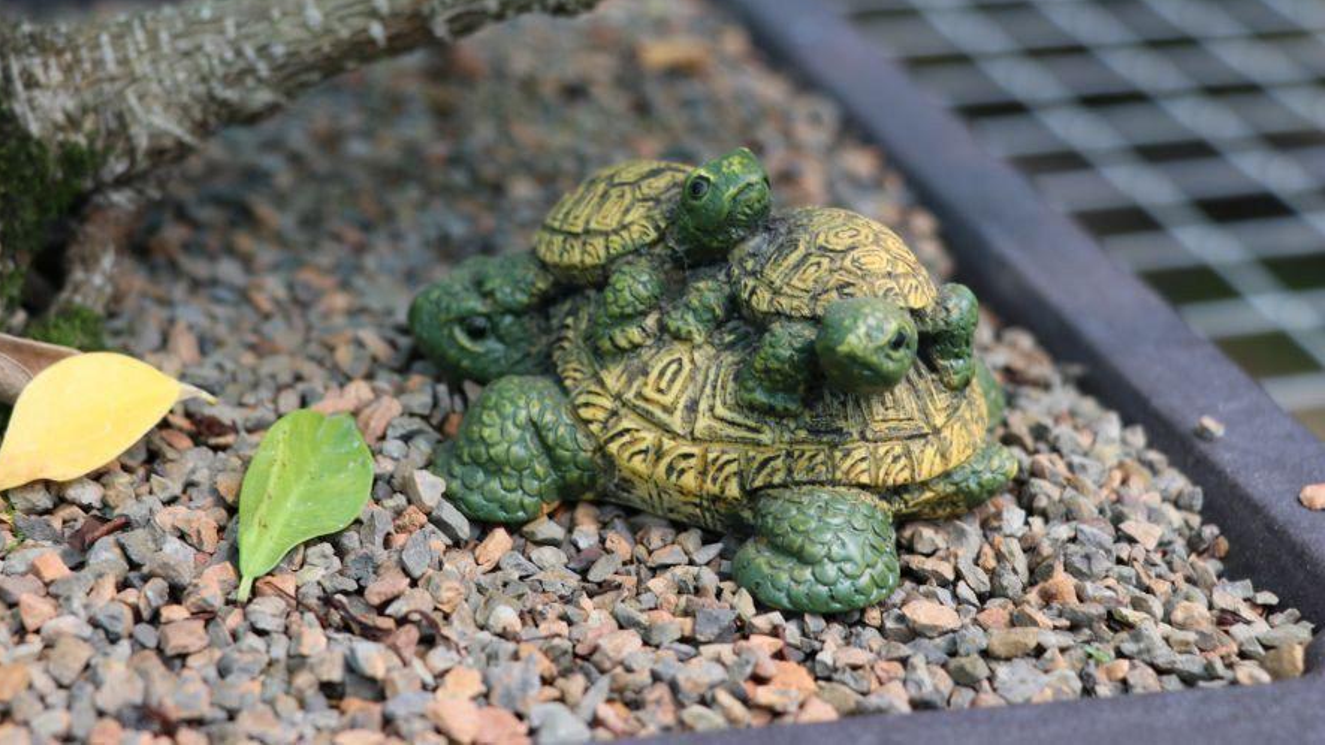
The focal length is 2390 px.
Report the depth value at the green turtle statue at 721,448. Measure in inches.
12in
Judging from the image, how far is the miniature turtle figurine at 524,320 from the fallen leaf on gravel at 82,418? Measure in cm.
6cm
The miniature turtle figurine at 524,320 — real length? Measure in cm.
8cm
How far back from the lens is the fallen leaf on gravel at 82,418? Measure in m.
0.30m
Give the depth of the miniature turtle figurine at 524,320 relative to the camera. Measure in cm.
33cm
